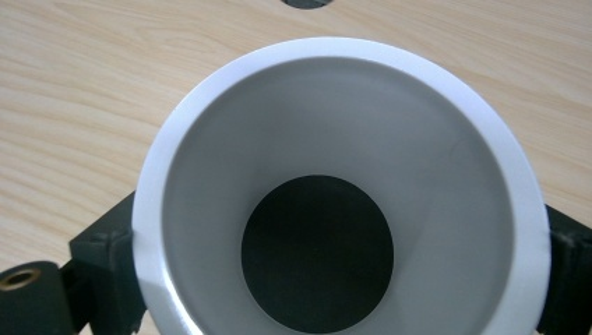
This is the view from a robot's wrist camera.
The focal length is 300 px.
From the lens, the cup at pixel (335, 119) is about 4 in away.
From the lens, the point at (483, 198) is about 3 in away.
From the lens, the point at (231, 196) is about 4 in away.
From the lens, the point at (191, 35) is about 8 in away.
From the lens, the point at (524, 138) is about 7 in away.
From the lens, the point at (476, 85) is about 8 in away.
